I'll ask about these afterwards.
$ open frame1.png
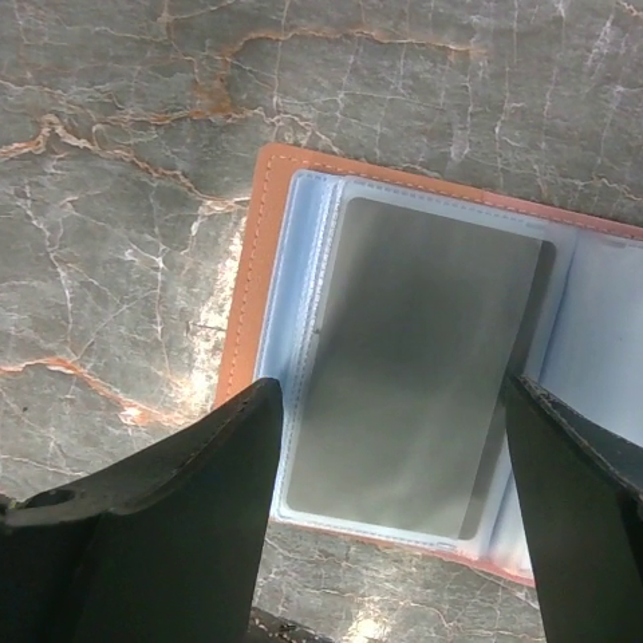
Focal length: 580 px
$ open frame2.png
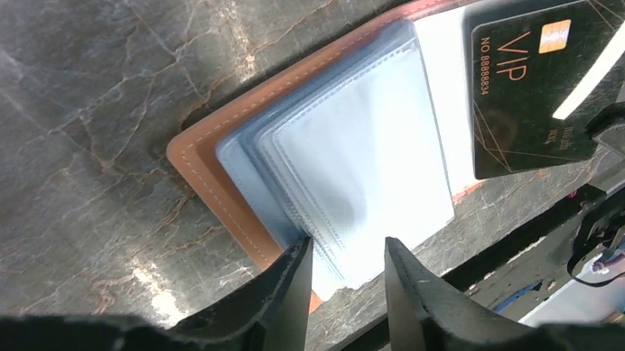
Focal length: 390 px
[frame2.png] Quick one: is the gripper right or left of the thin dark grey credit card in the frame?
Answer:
left
